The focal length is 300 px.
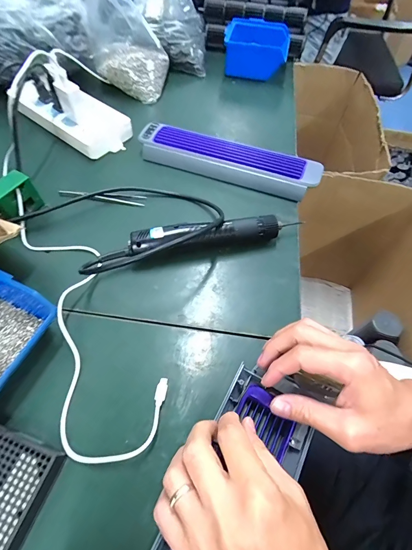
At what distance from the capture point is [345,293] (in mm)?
1232

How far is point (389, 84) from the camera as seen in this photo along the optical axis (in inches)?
51.07

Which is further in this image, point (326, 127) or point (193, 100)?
point (326, 127)

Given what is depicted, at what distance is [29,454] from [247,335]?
245 millimetres

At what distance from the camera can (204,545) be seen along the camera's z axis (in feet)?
0.587

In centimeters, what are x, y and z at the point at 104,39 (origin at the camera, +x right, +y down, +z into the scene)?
(-20.4, -47.4, 60.5)

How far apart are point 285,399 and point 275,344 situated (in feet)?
0.170

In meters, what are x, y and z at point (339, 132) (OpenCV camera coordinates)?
(0.581, -0.620, 1.302)

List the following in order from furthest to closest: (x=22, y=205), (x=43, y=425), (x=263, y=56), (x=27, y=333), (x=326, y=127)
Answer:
(x=326, y=127), (x=263, y=56), (x=22, y=205), (x=27, y=333), (x=43, y=425)

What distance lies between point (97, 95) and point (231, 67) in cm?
28.7

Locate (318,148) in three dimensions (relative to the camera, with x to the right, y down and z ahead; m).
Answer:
(0.537, -0.603, 1.430)

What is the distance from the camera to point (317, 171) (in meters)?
0.474

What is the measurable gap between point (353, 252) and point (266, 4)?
29.88 inches

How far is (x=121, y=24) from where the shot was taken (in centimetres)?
58.6

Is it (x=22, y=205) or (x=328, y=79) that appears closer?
(x=22, y=205)

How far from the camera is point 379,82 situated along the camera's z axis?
129.8 centimetres

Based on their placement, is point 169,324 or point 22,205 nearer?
point 169,324

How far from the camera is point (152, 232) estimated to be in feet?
1.254

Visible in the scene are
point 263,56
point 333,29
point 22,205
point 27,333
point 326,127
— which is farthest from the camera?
point 326,127

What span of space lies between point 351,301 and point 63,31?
1.227m

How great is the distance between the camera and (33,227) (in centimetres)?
42.4

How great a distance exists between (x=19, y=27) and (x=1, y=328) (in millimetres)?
504

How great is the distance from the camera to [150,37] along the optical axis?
573 mm
